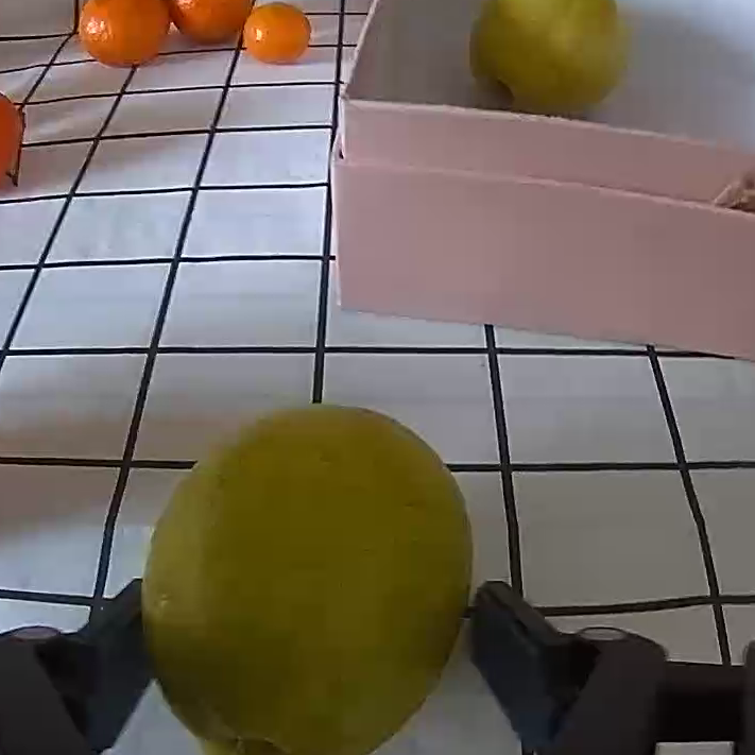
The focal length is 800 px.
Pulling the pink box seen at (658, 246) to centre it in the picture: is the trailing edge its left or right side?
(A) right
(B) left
A
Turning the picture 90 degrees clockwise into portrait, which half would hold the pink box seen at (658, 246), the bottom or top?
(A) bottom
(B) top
A
